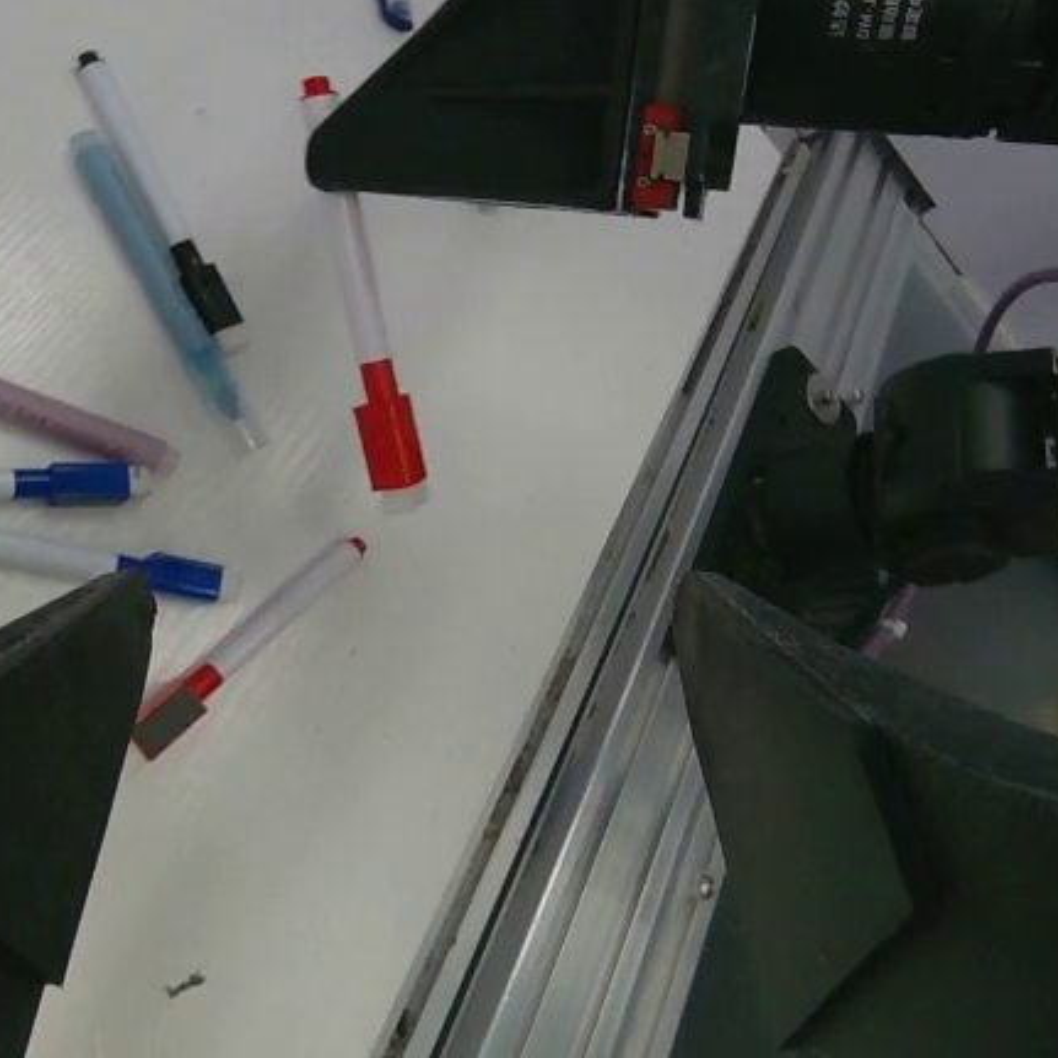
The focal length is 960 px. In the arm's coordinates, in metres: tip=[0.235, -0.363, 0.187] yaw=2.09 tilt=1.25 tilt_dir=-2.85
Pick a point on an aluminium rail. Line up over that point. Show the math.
Aluminium rail: at (610, 681)
Going straight down, the gripper lands at: (103, 677)
Offset right in the picture ~ 0.210 m
Offset up in the picture ~ 0.009 m
Picture right, in the arm's axes = (cos(yaw), sin(yaw)) = (cos(2.09), sin(2.09)) = (-0.496, 0.868)
Picture up, in the arm's axes = (-sin(yaw), cos(yaw)) = (-0.868, -0.496)
Move = offset right * picture right + offset up * picture up = 0.210 * (-0.496, 0.868) + 0.009 * (-0.868, -0.496) = (-0.112, 0.178) m
Target = tip + move = (0.235, -0.363) + (-0.112, 0.178) = (0.123, -0.185) m
Length of the move = sqrt((-0.112)**2 + 0.178**2) = 0.210 m
Lined up before the move (within 0.02 m)? 0.210 >= 0.02, so no
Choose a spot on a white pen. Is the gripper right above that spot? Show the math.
White pen: at (359, 285)
Going straight down, the gripper lands at: (103, 677)
Offset right in the picture ~ 0.030 m
Offset up in the picture ~ 0.095 m
Picture right, in the arm's axes = (cos(yaw), sin(yaw)) = (cos(2.09), sin(2.09)) = (-0.496, 0.868)
Picture up, in the arm's axes = (-sin(yaw), cos(yaw)) = (-0.868, -0.496)
Move = offset right * picture right + offset up * picture up = 0.030 * (-0.496, 0.868) + 0.095 * (-0.868, -0.496) = (-0.097, -0.021) m
Target = tip + move = (0.235, -0.363) + (-0.097, -0.021) = (0.138, -0.384) m
Length of the move = sqrt((-0.097)**2 + (-0.021)**2) = 0.099 m
Lined up (within 0.02 m)? 0.099 >= 0.02, so no
